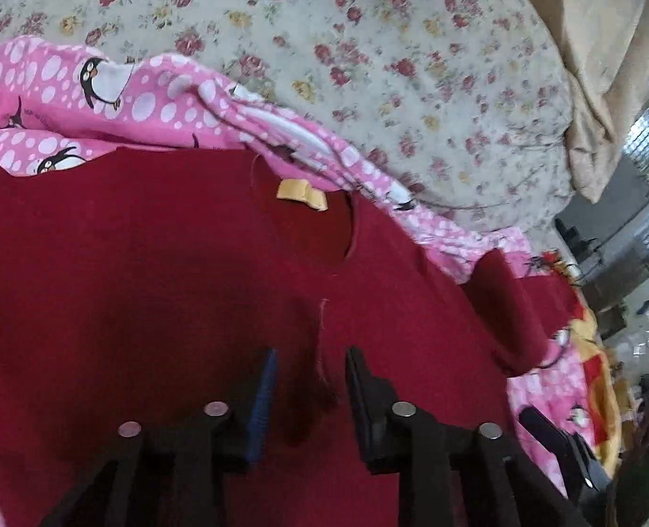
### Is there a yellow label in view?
yes

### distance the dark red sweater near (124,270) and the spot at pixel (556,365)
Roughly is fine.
20 inches

